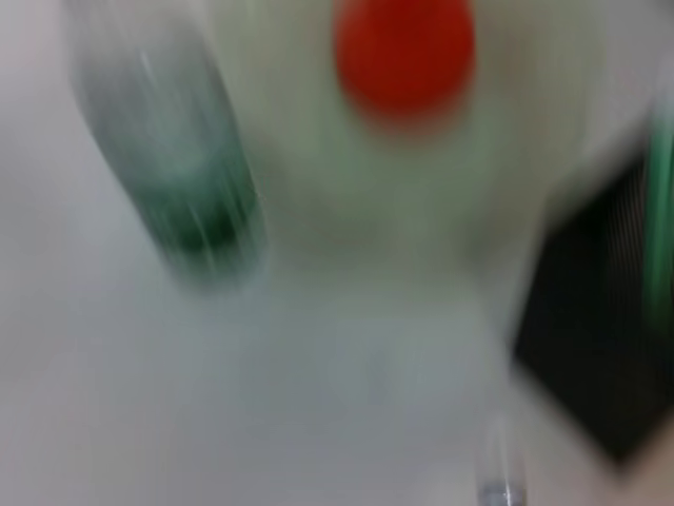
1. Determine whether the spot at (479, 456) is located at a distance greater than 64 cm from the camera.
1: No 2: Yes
1
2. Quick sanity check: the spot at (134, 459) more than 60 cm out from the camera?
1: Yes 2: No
2
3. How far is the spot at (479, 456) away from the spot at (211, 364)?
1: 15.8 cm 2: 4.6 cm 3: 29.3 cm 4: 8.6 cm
1
